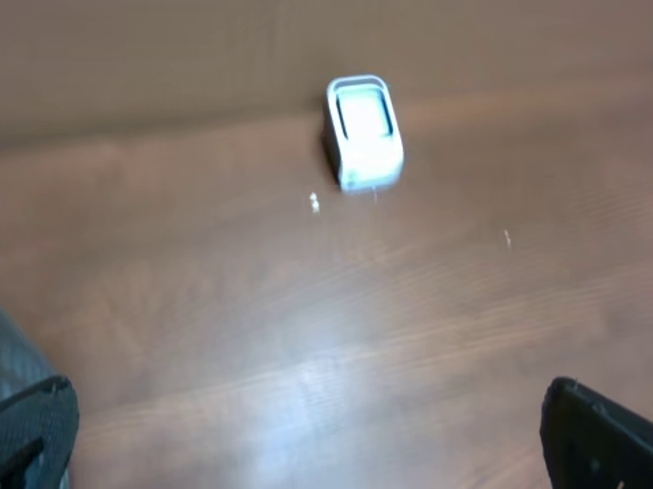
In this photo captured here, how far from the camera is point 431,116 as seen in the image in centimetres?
72.9

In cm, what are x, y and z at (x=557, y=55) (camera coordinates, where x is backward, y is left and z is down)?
(-77.2, -39.3, -32.4)

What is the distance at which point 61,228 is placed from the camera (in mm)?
535

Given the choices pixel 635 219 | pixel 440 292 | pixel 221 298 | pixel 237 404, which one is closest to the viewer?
pixel 237 404

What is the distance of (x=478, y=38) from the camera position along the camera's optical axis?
2.245 ft

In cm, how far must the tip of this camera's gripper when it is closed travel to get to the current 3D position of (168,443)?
41.9

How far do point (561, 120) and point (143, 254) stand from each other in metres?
0.707

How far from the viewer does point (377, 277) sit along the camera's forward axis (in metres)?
0.573

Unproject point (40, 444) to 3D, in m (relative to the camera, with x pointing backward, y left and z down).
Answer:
(-0.078, 0.053, 0.037)

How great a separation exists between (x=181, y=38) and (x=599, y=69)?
758 mm

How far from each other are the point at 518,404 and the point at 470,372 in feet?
0.211

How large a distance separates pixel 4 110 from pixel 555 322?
76.2cm

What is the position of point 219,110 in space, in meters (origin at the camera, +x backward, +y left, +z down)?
(-0.652, 0.160, -0.200)

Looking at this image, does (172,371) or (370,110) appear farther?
(370,110)

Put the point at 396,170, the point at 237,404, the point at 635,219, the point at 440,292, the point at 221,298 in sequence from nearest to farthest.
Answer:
the point at 237,404 < the point at 221,298 < the point at 440,292 < the point at 396,170 < the point at 635,219

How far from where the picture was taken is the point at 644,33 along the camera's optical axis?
2.594ft

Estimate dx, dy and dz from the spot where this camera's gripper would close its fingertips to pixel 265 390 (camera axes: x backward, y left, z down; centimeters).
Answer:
(-39.0, 6.1, 12.8)

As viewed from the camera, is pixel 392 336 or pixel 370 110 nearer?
pixel 392 336

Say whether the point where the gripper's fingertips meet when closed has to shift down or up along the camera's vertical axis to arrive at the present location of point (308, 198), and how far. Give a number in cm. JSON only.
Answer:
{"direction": "up", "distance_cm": 9.7}

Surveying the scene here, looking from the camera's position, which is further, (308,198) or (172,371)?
(308,198)

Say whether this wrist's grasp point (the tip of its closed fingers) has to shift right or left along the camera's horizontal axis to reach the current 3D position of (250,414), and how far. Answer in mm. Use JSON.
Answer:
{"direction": "left", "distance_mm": 75}

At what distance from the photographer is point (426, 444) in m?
0.486

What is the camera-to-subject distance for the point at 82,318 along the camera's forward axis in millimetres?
488

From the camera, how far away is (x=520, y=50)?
2.418 feet

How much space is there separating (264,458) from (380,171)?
38.8 centimetres

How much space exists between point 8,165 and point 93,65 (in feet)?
0.599

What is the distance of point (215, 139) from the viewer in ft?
2.093
